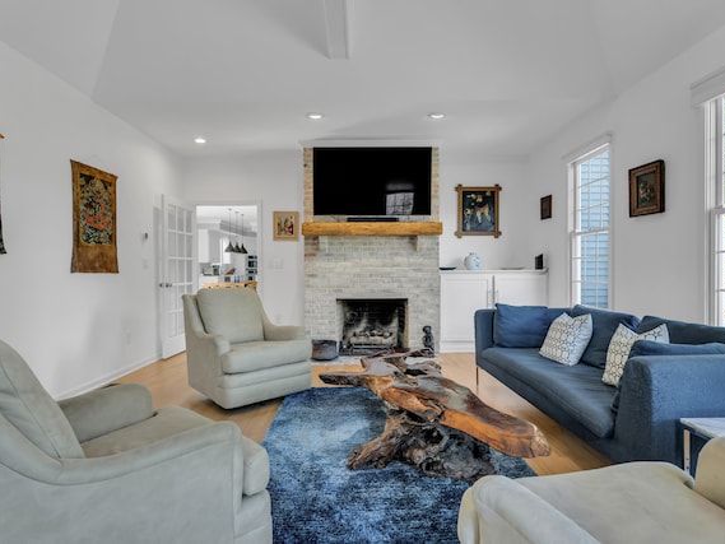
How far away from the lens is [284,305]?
5500 mm

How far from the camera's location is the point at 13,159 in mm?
2876

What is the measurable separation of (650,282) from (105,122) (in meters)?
4.97

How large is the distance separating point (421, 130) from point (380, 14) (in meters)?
1.32

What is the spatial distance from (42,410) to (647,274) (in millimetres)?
3831

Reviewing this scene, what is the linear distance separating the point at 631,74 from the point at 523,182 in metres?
2.24

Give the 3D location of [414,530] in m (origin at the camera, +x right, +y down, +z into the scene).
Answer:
(0.20, 1.01, 1.61)

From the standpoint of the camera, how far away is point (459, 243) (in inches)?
219

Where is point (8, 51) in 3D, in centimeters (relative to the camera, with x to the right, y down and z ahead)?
(-241, -150, 282)

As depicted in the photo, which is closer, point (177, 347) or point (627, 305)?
point (627, 305)

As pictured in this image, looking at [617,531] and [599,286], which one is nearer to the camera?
[617,531]

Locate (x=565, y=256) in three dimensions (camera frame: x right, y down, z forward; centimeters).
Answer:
(225, -17, 455)

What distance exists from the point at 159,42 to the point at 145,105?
1.82ft

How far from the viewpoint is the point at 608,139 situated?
12.3ft

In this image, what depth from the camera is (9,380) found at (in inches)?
41.0

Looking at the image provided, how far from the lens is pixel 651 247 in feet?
10.6

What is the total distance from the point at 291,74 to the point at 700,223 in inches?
132

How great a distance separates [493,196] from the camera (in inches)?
217

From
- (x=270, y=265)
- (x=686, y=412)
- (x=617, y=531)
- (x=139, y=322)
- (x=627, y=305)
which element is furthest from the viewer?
(x=270, y=265)

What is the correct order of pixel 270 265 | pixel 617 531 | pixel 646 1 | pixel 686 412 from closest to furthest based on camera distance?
1. pixel 617 531
2. pixel 686 412
3. pixel 646 1
4. pixel 270 265

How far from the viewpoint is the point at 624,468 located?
1279 millimetres

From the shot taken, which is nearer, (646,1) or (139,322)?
(646,1)

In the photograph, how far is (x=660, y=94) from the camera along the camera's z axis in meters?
3.11
